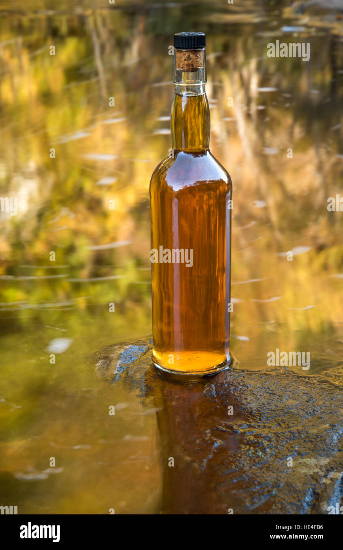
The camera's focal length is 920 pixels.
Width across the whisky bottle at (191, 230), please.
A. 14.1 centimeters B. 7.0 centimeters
B
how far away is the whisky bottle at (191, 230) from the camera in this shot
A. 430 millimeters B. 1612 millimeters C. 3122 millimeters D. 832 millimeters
D
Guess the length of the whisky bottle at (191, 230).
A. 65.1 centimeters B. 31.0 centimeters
B
